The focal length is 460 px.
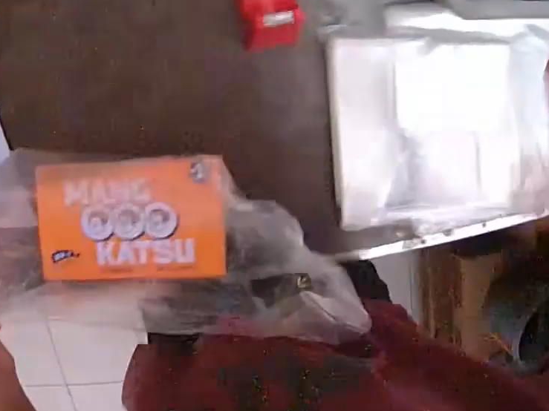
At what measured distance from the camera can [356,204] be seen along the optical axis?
1.753 ft

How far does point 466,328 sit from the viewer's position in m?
1.355

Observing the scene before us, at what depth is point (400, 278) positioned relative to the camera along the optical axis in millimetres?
1542

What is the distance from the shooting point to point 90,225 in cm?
39.3

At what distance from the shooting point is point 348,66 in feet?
1.651

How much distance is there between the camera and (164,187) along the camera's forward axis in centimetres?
40.1

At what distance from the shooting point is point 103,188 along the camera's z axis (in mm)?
395

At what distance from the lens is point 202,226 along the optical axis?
405mm
